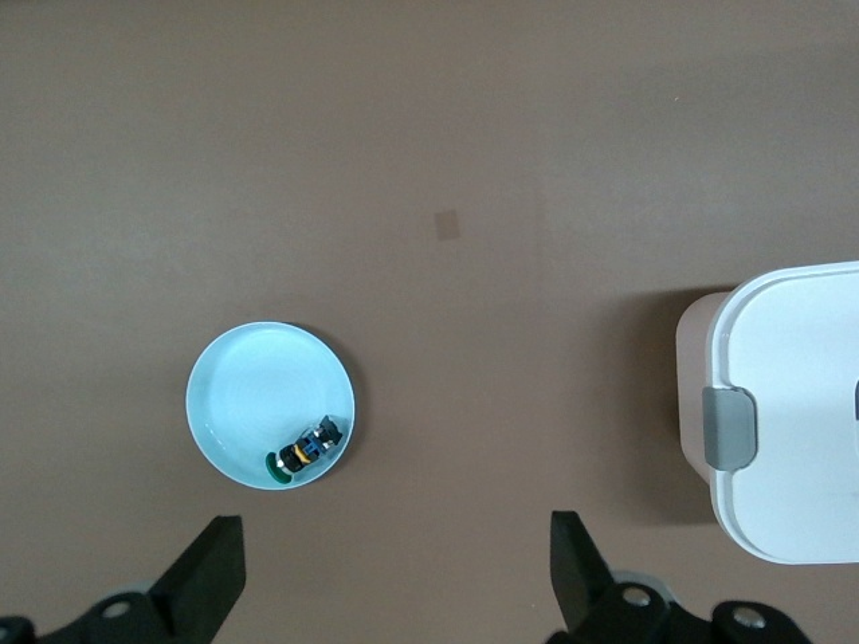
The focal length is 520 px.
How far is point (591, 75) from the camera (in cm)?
52.6
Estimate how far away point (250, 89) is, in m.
0.546
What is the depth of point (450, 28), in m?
0.529
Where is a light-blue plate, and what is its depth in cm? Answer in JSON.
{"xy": [266, 381], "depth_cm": 57.3}
